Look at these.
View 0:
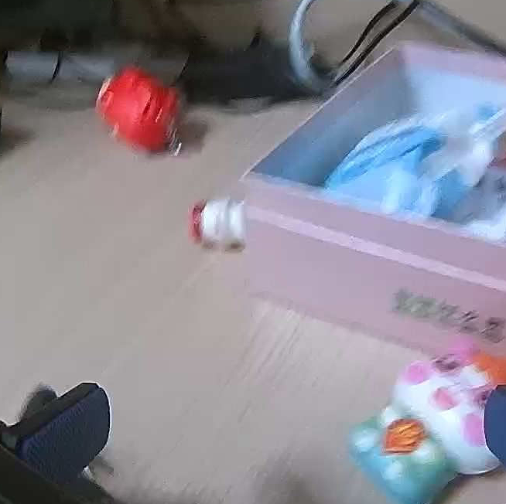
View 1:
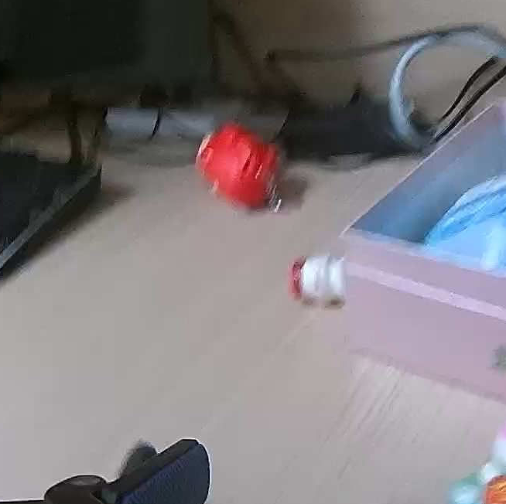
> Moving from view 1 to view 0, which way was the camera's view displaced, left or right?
Right.
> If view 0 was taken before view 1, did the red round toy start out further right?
No.
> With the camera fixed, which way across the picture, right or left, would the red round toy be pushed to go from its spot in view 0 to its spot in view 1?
Right.
